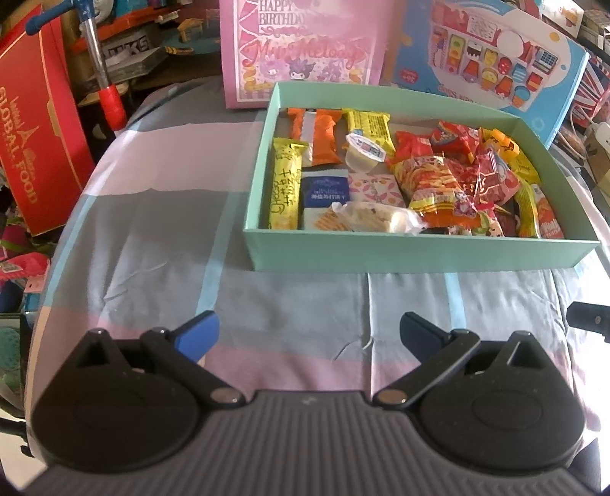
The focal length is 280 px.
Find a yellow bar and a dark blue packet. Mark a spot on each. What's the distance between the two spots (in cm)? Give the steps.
Yellow bar: at (286, 183), depth ≈ 25.3 cm
Dark blue packet: at (326, 191), depth ≈ 26.6 cm
Gap across the image ≈ 3.7 cm
Depth gap = 26.6 − 25.3 = 1.3 cm
Straight-line distance = √(gap across the image² + depth gap²) = √(3.7² + 1.3²) = 3.9 cm
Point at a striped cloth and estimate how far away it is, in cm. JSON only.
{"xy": [160, 244], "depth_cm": 25.1}
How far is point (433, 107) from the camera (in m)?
0.33
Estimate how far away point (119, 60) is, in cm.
43.8
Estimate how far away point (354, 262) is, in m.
0.22
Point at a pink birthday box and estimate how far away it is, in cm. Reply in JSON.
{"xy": [301, 50], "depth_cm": 30.6}
